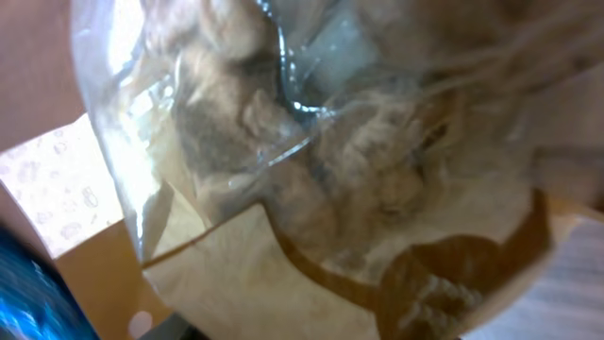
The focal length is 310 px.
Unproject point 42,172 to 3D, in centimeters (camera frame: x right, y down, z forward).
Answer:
(-14.7, 0.2, 17.4)

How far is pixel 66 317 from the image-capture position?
0.22 metres

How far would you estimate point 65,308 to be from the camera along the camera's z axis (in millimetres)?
220

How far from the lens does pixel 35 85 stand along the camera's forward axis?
13.9 cm

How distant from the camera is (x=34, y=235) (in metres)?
0.21

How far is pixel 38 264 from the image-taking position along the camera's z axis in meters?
0.23

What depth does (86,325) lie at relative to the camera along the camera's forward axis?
0.22 metres

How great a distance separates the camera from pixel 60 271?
223 millimetres

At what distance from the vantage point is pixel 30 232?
0.702 feet

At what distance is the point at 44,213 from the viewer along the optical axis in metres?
0.20
